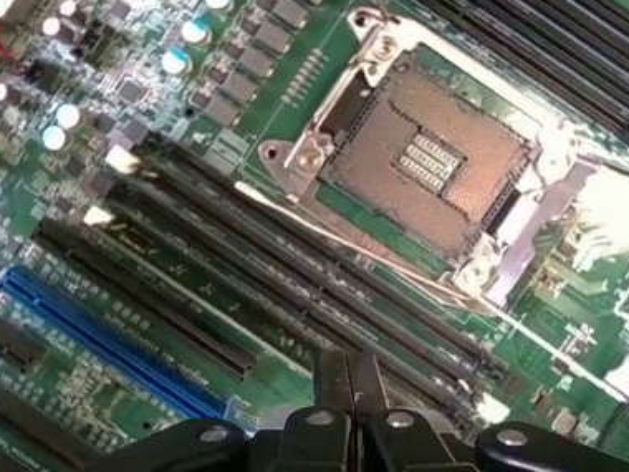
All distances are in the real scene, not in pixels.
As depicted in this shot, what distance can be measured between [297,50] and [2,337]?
143mm

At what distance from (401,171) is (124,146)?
0.096m

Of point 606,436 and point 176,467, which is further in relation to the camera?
point 606,436

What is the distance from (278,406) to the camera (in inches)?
9.31

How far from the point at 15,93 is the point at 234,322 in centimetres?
11.1

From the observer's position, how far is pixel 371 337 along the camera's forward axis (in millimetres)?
232

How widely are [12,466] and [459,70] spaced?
0.695ft

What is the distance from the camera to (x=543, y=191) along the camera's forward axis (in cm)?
22.4

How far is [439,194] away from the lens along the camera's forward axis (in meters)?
0.228

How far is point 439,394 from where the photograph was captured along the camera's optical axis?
9.07 inches

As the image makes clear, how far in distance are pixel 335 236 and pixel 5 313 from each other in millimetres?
122

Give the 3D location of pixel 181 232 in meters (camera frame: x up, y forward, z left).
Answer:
(0.001, 0.226, 0.046)

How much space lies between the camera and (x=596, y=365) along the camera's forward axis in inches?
9.24

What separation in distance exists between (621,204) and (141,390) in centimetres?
18.2

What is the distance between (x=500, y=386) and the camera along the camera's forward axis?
23.4 cm

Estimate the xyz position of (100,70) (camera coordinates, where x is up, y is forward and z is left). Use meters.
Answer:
(0.059, 0.225, 0.076)

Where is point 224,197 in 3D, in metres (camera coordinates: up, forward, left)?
(0.013, 0.225, 0.031)

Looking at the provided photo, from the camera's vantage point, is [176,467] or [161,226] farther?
[161,226]

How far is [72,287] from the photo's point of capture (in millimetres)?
233

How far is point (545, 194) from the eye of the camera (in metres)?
0.224
